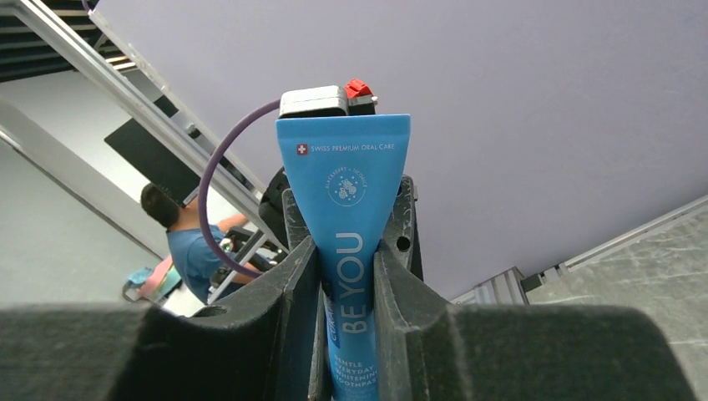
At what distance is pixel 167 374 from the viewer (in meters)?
0.038

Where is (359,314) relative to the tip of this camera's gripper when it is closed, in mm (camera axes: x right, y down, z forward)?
(5, 24, -15)

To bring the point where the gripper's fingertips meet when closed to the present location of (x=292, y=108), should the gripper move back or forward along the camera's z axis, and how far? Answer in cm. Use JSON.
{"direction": "forward", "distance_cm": 6.4}

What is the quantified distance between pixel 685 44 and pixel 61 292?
3.347 meters

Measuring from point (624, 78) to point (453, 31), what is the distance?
0.262m

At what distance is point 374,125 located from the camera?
0.116 m

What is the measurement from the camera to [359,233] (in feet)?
0.411

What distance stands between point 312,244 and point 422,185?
55.0 centimetres

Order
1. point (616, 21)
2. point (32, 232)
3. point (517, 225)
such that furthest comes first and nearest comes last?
point (32, 232), point (517, 225), point (616, 21)

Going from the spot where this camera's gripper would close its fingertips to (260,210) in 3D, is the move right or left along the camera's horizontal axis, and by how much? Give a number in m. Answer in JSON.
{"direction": "left", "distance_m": 0.080}

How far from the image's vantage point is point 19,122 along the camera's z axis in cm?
267.3

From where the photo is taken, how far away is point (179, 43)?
608mm

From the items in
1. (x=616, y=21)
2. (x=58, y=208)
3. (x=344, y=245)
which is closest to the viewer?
(x=344, y=245)

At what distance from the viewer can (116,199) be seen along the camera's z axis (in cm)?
291.2

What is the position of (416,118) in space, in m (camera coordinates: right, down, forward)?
(0.093, -0.134, 0.604)

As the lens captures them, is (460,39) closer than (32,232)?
Yes

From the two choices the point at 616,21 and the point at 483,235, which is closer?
the point at 616,21

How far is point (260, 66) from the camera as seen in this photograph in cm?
60.4

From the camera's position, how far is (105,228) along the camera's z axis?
2934 mm

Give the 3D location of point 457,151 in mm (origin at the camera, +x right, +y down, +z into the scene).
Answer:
(166, -81, 621)

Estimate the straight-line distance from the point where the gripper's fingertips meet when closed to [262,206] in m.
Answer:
0.180

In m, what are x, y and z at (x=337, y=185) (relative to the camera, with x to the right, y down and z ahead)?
(-0.008, -0.004, 0.120)

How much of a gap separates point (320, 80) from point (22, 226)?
3.035 meters

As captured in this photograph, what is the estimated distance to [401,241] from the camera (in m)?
0.203

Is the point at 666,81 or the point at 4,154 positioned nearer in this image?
the point at 666,81

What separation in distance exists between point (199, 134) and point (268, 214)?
0.460 m

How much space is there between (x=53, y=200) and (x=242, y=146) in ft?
9.743
